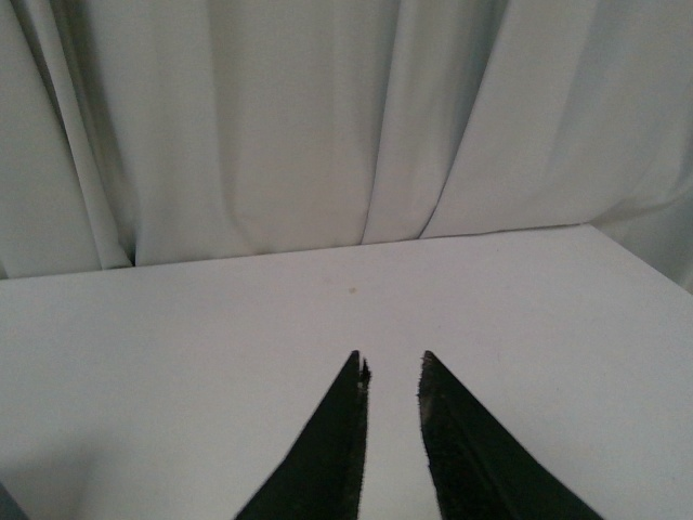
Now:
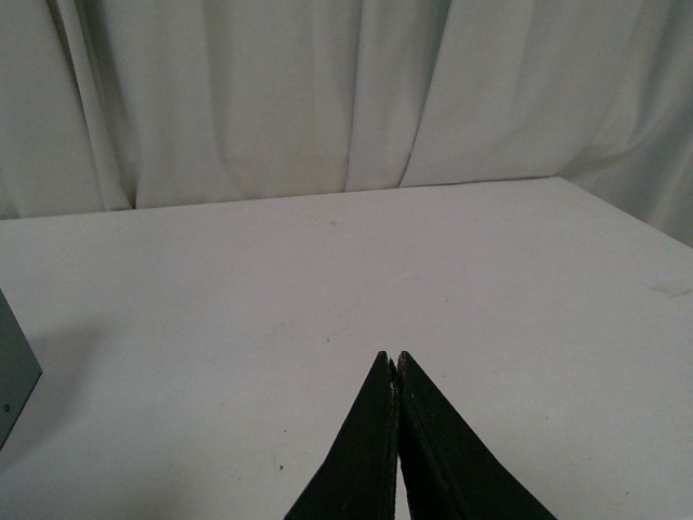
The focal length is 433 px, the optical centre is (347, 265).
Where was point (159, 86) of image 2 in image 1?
[162, 144]
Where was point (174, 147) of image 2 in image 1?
[178, 205]
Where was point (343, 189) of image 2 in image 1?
[361, 241]
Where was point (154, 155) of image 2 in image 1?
[155, 213]
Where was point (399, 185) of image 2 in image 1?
[420, 237]
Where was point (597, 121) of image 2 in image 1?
[637, 174]
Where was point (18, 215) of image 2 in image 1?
[7, 275]
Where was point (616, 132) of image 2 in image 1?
[657, 183]
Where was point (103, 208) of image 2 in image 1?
[100, 266]
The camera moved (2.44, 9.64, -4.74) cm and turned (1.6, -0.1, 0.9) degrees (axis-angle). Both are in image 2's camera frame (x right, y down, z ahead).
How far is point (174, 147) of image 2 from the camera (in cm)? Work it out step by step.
In image 1: (178, 205)
Lens distortion: small
Corrected for the turn = (178, 205) rotated by (-1.6, 0.1, -0.9) degrees = (179, 220)
Disparity in y = 220 - 147 = 73 px
Pixels from centre = 220 - 265 = -45 px
Depth = (focal length * move down - pixels from centre * move ahead) / disparity = (433 * 9.64 - (-45) * (-4.74)) / 73 = (4174.12 - 213.3) / 73 = 3960.82 / 73 = 54.3 cm
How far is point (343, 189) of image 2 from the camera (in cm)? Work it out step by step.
In image 1: (361, 241)
Lens distortion: small
Corrected for the turn = (361, 241) rotated by (-1.6, 0.1, -0.9) degrees = (361, 253)
Disparity in y = 253 - 189 = 64 px
Pixels from centre = 253 - 265 = -12 px
Depth = (focal length * move down - pixels from centre * move ahead) / disparity = (433 * 9.64 - (-12) * (-4.74)) / 64 = (4174.12 - 56.88) / 64 = 4117.24 / 64 = 64.3 cm
